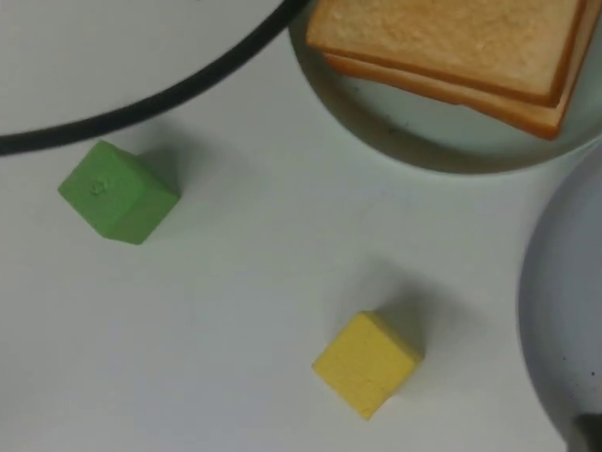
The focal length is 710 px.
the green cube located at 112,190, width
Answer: About 0.047 m, judging by the image.
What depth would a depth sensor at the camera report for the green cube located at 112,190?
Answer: The depth is 0.345 m.
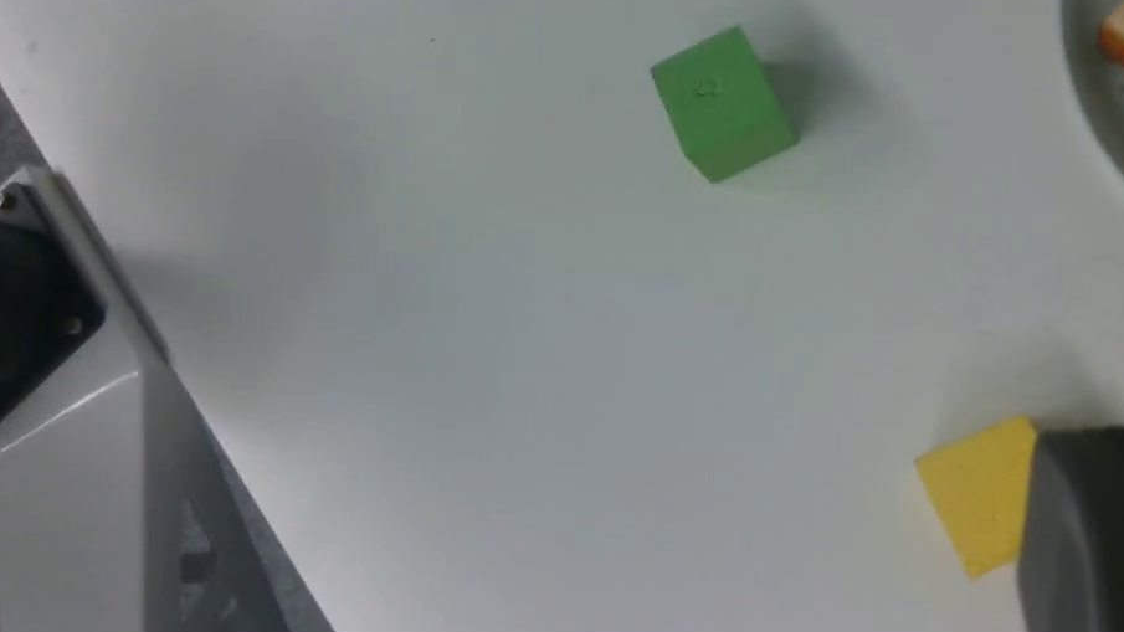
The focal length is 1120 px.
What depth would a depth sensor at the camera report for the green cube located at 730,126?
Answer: The depth is 0.370 m.
